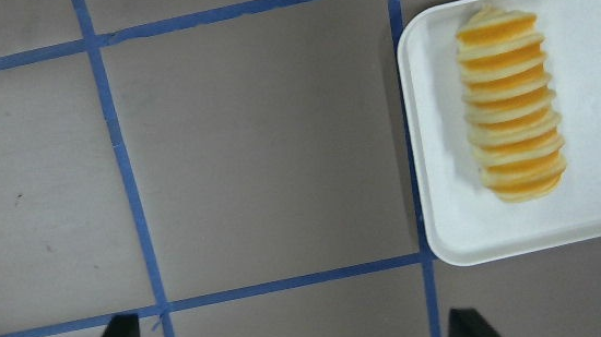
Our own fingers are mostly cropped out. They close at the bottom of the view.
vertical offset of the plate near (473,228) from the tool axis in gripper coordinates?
0.044 m down
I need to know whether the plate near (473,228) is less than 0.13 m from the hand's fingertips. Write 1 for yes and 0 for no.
0
